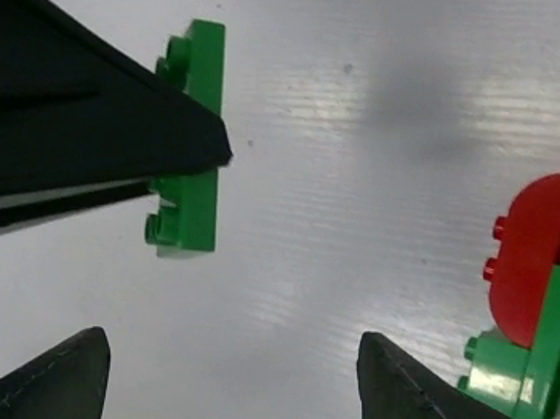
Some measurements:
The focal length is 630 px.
Q: Suppose the image is mirrored across its horizontal midline. Is the green lego at pixel [192, 64] then right or left of centre?
A: left
Q: In a y-up frame laid over the photo, is the y component of the offset vector from the green lego at pixel [192, 64] toward the red lego at pixel [536, 231] negative or positive?
A: negative
Q: A person facing toward the camera: which side of the green lego at pixel [192, 64] is the red lego at pixel [536, 231] on for them, left or right?
A: left
